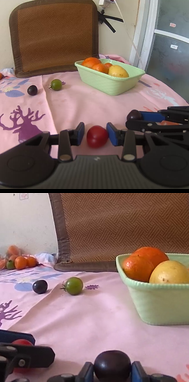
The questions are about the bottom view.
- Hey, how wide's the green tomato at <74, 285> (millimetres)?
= 31
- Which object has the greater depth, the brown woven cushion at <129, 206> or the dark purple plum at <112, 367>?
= brown woven cushion
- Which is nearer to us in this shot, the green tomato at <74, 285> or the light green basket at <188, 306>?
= light green basket
